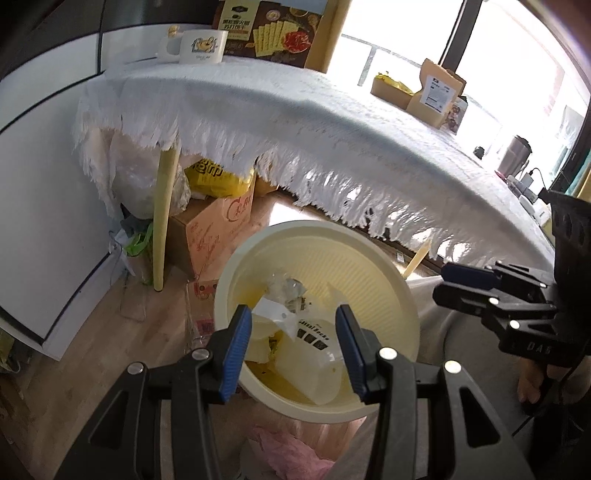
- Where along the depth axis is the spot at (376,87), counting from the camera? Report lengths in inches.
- 19.4 in
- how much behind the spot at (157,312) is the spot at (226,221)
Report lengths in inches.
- 5.4 in
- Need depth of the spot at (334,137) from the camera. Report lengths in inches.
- 8.2 in
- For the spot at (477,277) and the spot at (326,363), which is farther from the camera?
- The spot at (326,363)
